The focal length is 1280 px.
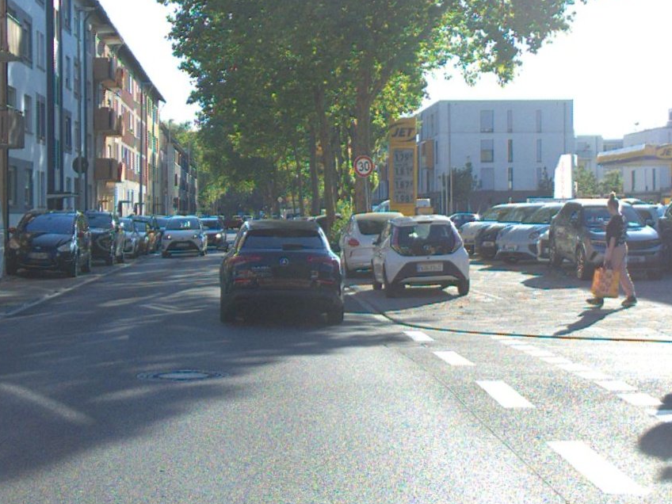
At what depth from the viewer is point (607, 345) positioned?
1482cm

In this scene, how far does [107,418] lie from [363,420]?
1861mm

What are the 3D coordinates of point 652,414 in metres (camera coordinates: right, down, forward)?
(2.35, 1.15, 9.64)

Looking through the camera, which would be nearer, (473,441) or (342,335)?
(473,441)

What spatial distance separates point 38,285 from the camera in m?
29.5

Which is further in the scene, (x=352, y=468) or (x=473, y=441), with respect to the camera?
(x=473, y=441)

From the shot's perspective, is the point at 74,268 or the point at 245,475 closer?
the point at 245,475

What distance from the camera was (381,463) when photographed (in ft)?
25.3

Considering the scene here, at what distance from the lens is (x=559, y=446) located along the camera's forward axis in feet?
27.6

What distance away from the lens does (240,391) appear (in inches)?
418

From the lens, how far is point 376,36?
111 feet

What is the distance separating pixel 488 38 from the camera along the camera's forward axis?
127 feet

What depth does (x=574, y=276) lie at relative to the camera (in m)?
28.2

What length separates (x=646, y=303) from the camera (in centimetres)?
2022

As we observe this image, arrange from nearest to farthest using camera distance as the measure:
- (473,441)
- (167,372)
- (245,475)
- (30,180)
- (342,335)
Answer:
(245,475)
(473,441)
(167,372)
(342,335)
(30,180)

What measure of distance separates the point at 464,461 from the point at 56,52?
169 feet

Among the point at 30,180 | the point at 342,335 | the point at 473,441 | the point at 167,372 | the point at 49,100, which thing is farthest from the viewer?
the point at 49,100

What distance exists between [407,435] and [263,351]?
5.47 m

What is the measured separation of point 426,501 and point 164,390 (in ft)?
14.4

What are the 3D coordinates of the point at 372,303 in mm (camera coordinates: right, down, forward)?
(645, 873, 22933)

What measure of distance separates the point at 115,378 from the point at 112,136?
225 ft

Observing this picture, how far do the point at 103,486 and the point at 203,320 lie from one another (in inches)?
449

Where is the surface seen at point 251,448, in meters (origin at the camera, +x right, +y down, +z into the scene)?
(-0.54, 1.20, 8.24)
